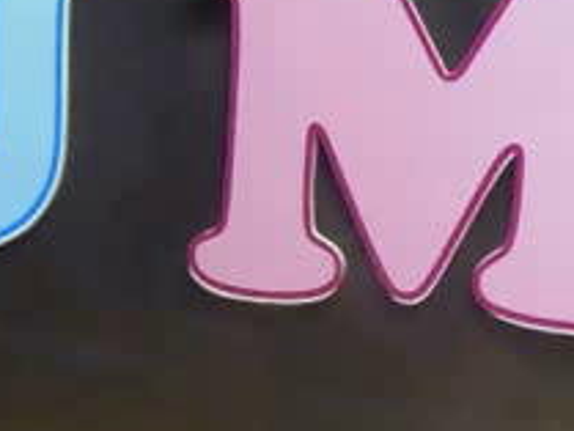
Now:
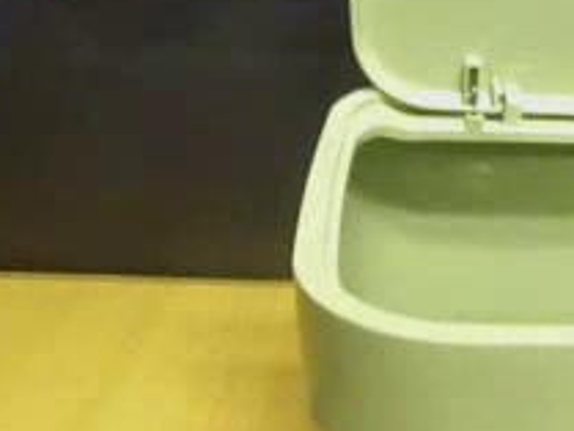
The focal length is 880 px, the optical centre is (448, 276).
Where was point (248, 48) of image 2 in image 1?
[405, 397]
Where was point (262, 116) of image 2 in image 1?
out of view
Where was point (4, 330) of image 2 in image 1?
out of view
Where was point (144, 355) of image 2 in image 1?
out of view
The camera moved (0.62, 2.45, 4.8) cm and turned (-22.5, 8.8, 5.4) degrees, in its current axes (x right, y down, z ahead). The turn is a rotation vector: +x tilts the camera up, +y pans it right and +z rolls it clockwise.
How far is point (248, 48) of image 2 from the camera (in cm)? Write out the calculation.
Match in image 1: (405, 397)
Lens distortion: too large to triangulate
Depth ≈ 56.7 cm
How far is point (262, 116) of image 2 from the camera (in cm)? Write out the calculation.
Match in image 1: out of view, so can't triangulate
Depth ≈ 61.1 cm
